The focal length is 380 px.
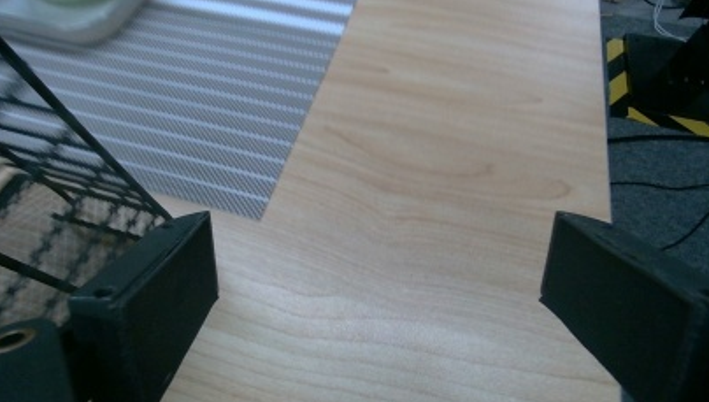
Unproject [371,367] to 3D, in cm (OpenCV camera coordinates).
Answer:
(0.7, 7.2, 16.4)

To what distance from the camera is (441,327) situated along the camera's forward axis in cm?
17.3

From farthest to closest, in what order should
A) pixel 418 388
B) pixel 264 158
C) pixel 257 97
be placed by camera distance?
1. pixel 257 97
2. pixel 264 158
3. pixel 418 388

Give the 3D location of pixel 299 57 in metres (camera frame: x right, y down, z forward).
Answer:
(-0.037, -0.097, 0.257)

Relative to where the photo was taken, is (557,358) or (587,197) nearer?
(557,358)

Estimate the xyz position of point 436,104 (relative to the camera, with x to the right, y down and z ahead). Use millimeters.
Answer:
(51, -60, 239)

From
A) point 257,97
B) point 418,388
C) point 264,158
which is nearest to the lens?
point 418,388

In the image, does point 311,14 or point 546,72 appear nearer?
point 546,72

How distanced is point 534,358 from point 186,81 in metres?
0.250

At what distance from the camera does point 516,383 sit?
0.534ft

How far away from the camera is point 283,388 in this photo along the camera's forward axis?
0.160 m

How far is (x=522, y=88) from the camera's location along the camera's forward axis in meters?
0.247

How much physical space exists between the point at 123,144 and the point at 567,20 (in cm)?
31.5

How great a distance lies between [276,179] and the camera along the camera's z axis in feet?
0.686

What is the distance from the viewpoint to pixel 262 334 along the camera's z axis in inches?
6.70

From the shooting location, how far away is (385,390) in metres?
0.160

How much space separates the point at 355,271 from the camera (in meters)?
0.186

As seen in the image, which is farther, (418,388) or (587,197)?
(587,197)

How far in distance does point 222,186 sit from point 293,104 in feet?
0.228

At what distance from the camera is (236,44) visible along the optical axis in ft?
0.860

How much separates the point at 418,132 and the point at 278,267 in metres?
0.113

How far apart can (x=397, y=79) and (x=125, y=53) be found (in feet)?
0.610

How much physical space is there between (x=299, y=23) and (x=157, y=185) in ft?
0.504
